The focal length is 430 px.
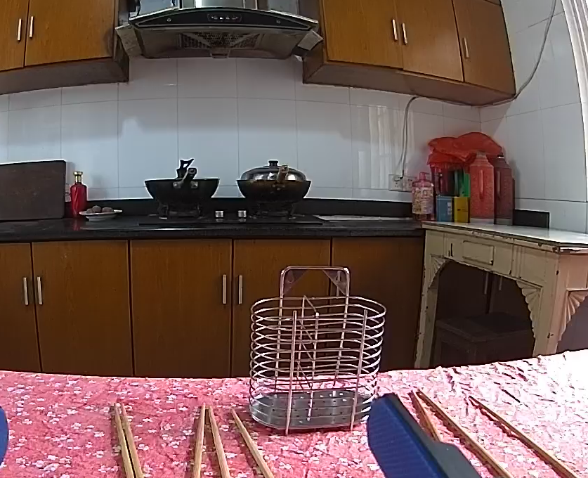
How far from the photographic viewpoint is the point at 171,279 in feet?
4.973

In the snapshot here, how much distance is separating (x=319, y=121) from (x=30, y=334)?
66.14 inches

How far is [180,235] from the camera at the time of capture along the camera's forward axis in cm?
150.9

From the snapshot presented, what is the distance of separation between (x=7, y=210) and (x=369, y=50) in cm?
186.6

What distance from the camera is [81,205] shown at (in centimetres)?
185.8

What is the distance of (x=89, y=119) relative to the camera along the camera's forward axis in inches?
75.49

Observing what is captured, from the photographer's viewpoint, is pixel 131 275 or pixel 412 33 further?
pixel 412 33

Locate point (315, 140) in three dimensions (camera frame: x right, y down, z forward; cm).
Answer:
(12.3, -50.0, 218.3)

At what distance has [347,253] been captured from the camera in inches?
65.56

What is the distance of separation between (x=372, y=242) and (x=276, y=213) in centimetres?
44.2

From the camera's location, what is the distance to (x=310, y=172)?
2.186 m

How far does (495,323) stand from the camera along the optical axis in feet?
4.898

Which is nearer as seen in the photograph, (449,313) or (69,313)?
(69,313)

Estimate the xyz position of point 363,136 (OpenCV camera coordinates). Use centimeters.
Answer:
(38.2, -53.9, 224.1)

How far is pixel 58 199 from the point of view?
183.7 centimetres

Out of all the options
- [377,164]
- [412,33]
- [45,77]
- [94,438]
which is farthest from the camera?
[377,164]

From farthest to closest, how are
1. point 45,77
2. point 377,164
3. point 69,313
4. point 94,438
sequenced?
point 377,164, point 45,77, point 69,313, point 94,438

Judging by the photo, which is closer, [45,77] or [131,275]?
[131,275]

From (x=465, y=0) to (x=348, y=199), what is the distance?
1305mm

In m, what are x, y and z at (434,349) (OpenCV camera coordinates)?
(0.581, 0.422, 1.646)

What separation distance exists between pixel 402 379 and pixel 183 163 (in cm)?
135.0

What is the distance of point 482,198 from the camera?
201.4cm

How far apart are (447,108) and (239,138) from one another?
1240 mm
